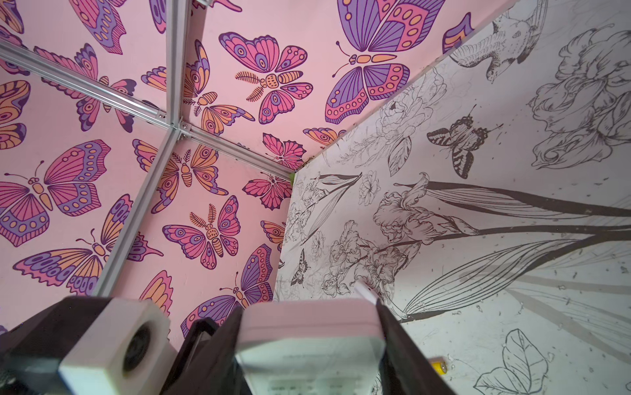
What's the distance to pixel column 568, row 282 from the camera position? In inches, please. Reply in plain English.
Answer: In camera coordinates, pixel column 568, row 282 has a depth of 7.0 in.
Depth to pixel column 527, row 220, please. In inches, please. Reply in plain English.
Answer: Pixel column 527, row 220 has a depth from the camera of 8.3 in.
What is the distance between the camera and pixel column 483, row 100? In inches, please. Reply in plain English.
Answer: The photo places pixel column 483, row 100 at a depth of 11.1 in.
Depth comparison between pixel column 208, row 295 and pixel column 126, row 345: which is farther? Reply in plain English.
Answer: Comparing pixel column 208, row 295 with pixel column 126, row 345, the object at greater depth is pixel column 208, row 295.
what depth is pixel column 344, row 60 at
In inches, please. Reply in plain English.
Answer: In this image, the depth of pixel column 344, row 60 is roughly 17.0 in.
